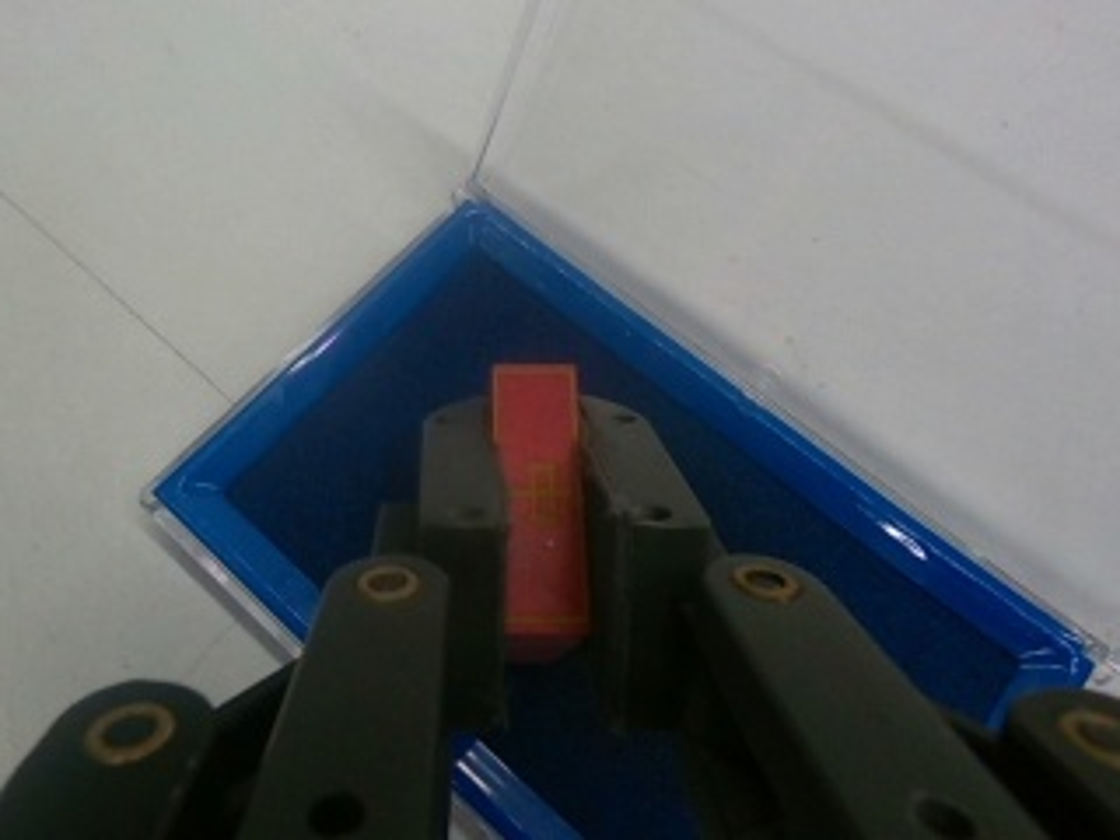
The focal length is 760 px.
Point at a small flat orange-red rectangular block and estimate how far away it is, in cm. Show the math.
Pixel: (537, 502)
Edges: (533, 367), (548, 657)
Apparent size = √((548 - 533)² + (657 - 367)²) = 290 px
Physical size ≈ 3.7 cm
Depth = focal length · physical size / apparent size = 760 · 3.7 / 290 = 9.7 cm
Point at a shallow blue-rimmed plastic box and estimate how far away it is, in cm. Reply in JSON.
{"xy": [246, 463], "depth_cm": 13.0}
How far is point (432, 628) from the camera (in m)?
0.07
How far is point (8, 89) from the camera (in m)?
0.18
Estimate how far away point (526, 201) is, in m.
0.17
